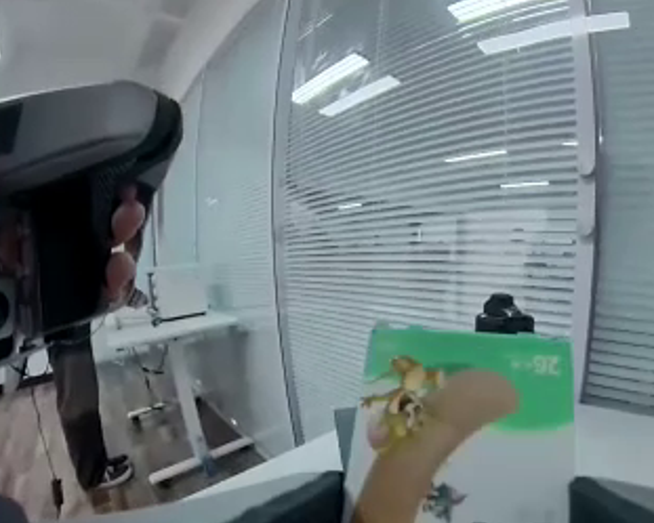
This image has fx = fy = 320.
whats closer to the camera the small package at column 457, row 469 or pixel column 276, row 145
small package at column 457, row 469

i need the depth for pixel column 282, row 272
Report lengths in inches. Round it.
51

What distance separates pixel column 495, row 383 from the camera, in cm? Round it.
8

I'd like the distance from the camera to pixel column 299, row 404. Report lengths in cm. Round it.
130

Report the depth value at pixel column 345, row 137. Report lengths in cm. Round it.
95

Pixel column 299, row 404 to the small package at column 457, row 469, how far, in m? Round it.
1.35

